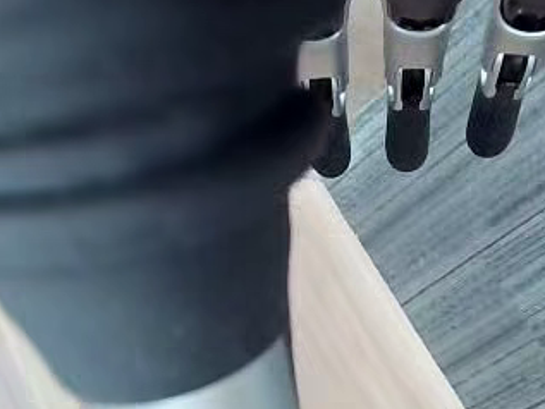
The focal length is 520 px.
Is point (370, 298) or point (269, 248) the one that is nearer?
point (269, 248)

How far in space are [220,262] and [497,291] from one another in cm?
57.4

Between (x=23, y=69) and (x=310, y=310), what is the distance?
0.580 metres

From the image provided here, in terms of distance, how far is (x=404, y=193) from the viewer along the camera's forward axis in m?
0.629

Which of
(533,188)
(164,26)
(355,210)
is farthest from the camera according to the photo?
(355,210)

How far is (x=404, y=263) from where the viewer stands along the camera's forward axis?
2.043 feet

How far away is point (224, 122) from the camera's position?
5.6cm

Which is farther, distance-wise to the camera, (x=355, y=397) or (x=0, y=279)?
(x=355, y=397)

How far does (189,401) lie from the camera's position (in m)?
0.060

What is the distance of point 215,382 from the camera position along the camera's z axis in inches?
2.40

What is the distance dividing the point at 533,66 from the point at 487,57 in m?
0.012

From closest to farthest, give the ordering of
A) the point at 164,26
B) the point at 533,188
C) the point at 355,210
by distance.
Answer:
1. the point at 164,26
2. the point at 533,188
3. the point at 355,210

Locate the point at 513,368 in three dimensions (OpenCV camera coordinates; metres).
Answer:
(0.273, 0.185, 0.544)

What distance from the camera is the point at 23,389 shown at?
24.5 cm

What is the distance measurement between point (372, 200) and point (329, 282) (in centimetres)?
12.4

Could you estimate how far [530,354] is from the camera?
0.535 m

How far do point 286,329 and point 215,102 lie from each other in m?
0.031

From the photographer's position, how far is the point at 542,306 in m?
0.533

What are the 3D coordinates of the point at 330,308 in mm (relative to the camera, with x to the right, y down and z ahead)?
(68, 122, 598)

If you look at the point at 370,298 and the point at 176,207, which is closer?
the point at 176,207

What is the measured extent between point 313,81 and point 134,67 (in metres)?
0.091

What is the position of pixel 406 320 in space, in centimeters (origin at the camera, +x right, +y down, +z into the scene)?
(16.3, 14.0, 60.7)

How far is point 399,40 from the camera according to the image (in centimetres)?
13.8
